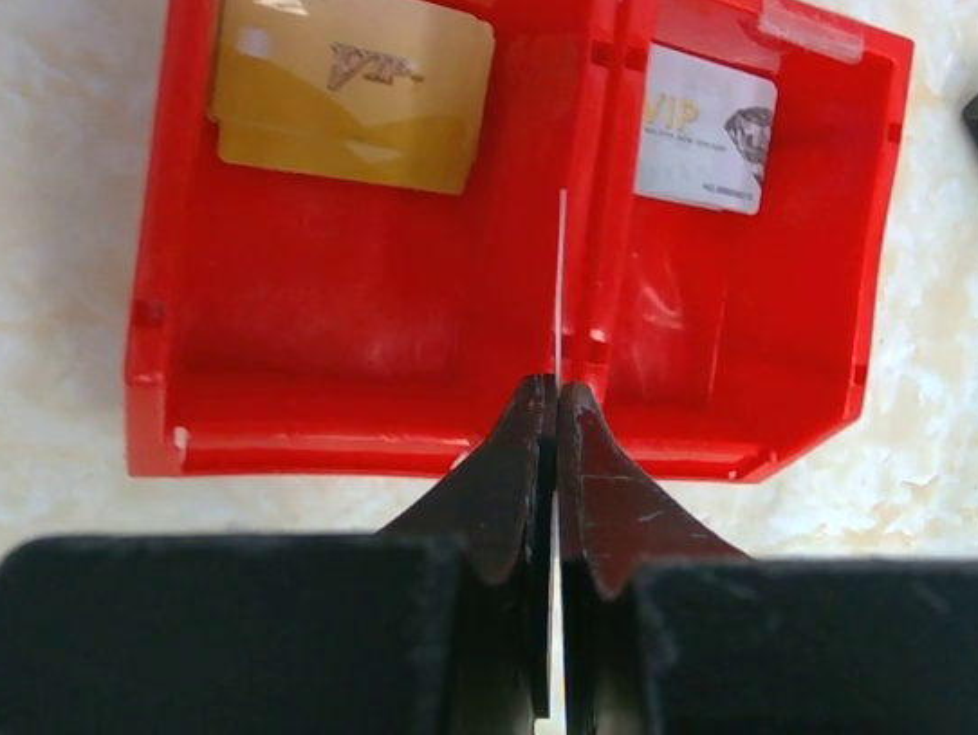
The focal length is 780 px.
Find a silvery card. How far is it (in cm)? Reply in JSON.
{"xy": [704, 130], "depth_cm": 30.7}
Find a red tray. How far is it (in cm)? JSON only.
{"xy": [374, 430], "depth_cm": 24.9}
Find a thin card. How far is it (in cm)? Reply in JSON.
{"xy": [562, 284], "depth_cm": 23.4}
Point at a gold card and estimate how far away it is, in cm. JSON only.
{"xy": [352, 93], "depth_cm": 26.9}
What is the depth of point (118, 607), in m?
0.032
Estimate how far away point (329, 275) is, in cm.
27.9
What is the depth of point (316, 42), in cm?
26.2
